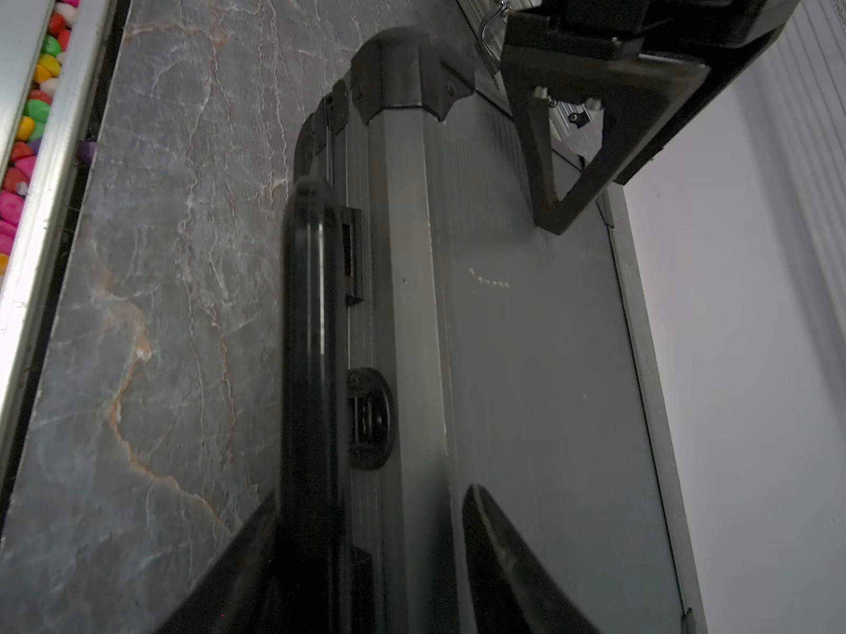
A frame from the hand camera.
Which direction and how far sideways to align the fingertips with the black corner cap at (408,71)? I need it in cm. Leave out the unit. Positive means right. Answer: 1.0
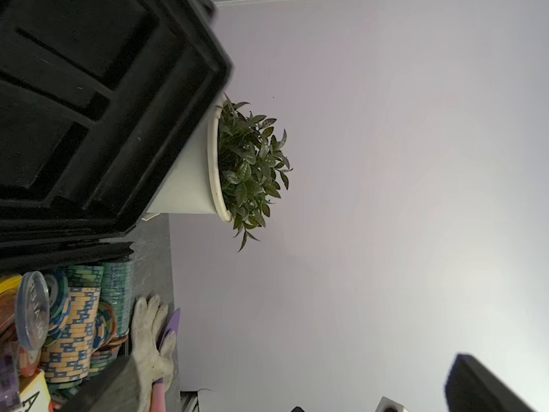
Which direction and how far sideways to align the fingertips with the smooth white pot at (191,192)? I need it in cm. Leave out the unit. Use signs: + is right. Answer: -11.7
